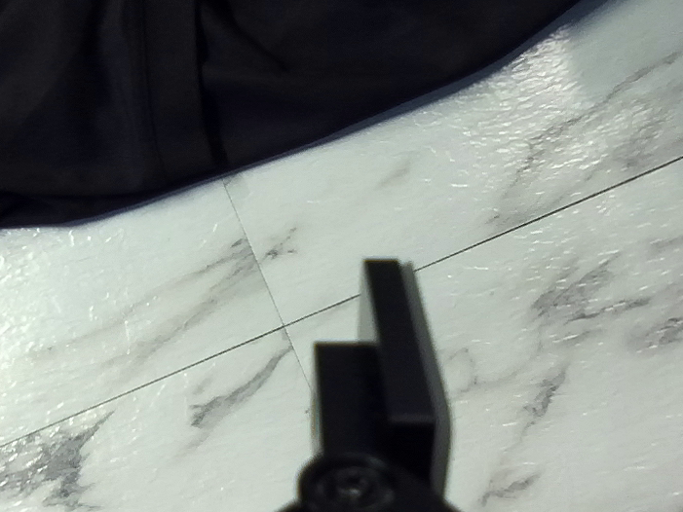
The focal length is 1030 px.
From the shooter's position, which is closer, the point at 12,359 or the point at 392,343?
the point at 392,343

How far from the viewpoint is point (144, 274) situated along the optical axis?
58.3 cm

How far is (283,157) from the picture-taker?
59.2 centimetres

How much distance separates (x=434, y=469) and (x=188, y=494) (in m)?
0.471

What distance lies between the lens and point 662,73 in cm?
59.8

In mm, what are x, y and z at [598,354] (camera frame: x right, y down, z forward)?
(140, 55, 575)

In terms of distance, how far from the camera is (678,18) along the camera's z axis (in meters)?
0.602

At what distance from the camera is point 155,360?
0.576 metres

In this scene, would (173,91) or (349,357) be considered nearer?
(349,357)

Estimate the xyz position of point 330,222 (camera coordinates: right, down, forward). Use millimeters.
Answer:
(-7, -19, 587)

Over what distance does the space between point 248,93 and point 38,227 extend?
14.5cm

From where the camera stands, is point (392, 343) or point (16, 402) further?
point (16, 402)

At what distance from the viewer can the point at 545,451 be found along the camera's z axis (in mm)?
568

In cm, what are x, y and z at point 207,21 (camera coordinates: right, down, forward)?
(-7.7, -13.4, 58.6)

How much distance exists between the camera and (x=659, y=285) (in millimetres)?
581

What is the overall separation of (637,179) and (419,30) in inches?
5.83

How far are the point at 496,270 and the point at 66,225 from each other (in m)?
0.247

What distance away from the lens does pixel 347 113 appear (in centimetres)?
58.6

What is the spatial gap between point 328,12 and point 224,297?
0.173 metres

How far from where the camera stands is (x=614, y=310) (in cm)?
57.9

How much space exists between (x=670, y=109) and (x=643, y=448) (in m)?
0.190
